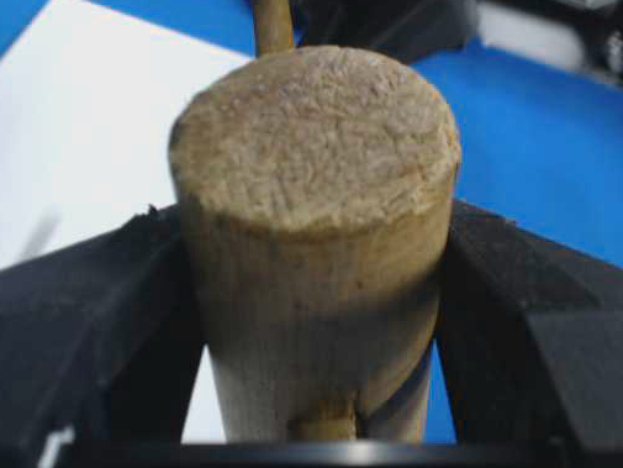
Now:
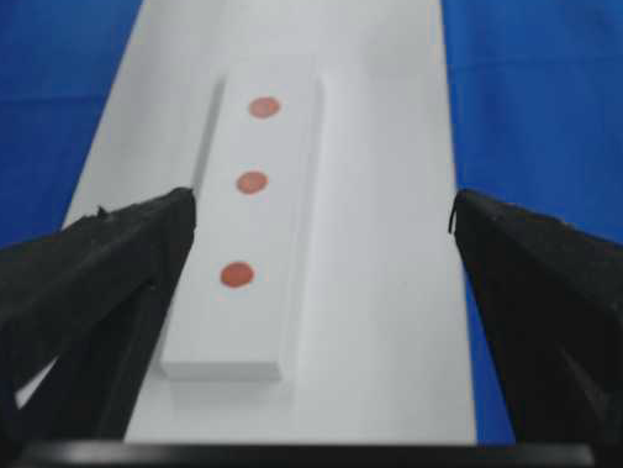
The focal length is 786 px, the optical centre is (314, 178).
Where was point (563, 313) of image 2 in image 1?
on the gripper
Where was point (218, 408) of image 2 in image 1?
out of view
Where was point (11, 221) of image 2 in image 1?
out of view
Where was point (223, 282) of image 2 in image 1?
out of view
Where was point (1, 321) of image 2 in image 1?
on the gripper
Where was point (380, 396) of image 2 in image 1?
out of view
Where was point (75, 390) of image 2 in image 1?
on the gripper
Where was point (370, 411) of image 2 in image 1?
out of view
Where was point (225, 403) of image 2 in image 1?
out of view
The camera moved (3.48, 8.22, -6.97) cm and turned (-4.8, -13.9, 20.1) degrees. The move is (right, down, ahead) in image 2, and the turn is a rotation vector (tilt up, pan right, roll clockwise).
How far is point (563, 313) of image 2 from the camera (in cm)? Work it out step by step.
Match in image 1: it moves with the camera, so can't triangulate
Depth by eye: about 10.6 cm
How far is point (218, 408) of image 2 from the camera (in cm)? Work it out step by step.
Match in image 1: out of view, so can't triangulate
Depth by eye: about 36.0 cm
